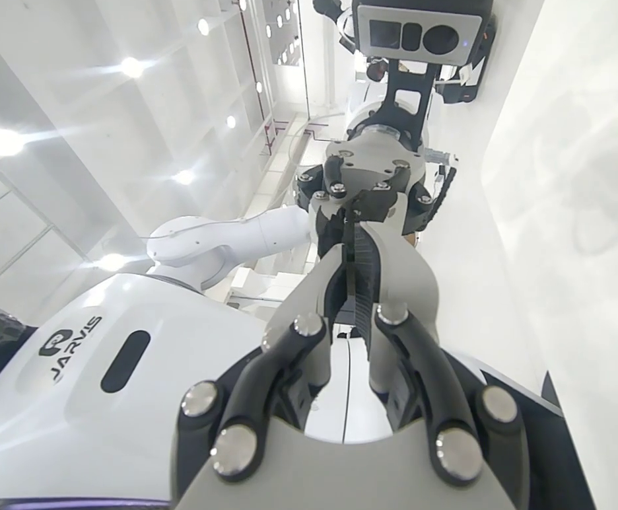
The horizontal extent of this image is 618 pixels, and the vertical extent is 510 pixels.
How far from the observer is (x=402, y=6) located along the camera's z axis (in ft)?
0.411

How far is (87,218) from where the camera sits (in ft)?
14.961

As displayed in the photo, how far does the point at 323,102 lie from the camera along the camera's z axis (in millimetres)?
6273

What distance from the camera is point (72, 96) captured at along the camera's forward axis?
3.935m

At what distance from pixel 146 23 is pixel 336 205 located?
5.831 m

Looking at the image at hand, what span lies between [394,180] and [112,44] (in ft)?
17.904

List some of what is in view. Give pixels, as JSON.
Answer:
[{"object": "zip tie", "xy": [355, 257]}]

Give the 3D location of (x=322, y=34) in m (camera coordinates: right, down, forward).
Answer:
(0.297, -4.285, 5.529)

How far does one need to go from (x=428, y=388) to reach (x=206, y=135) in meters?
6.242

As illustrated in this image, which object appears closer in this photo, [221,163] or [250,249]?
[250,249]

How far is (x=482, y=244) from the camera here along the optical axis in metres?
2.133

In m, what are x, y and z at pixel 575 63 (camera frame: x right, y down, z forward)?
(0.293, -0.210, 0.276)

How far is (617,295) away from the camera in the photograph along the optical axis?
0.209m

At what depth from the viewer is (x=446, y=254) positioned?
3.060 metres

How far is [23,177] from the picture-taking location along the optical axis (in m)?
3.908

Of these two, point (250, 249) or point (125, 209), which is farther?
point (125, 209)

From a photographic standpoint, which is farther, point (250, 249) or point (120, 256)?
point (120, 256)

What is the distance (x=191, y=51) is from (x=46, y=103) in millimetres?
2300
